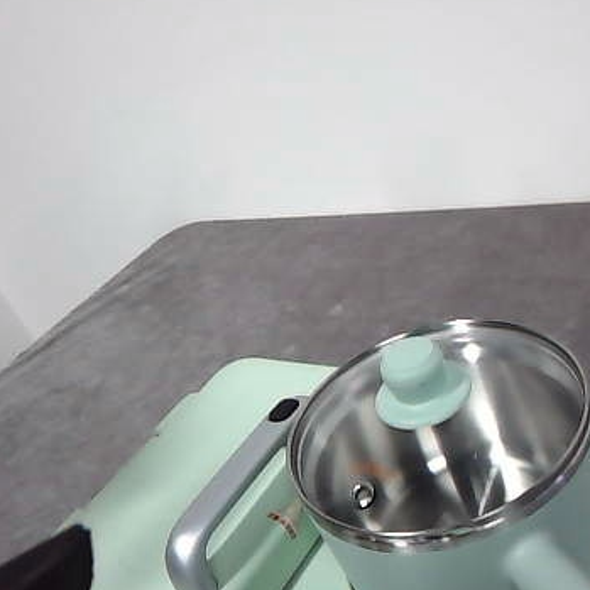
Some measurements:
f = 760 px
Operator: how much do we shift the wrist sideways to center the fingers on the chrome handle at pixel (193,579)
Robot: From here, 8.4 cm left.
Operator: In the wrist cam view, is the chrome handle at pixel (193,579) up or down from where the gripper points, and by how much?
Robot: Approximately 18.5 cm down.
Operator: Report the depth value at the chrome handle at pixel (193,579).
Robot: Looks like 41.2 cm.
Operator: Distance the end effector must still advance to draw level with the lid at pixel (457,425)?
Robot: That'd be 22.4 cm.
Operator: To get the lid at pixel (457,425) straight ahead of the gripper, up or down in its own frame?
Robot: To aim directly at the lid at pixel (457,425), the end effector must shift, in its own frame, down.
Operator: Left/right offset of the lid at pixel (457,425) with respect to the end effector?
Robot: 5.2 cm right to line up with the lid at pixel (457,425).
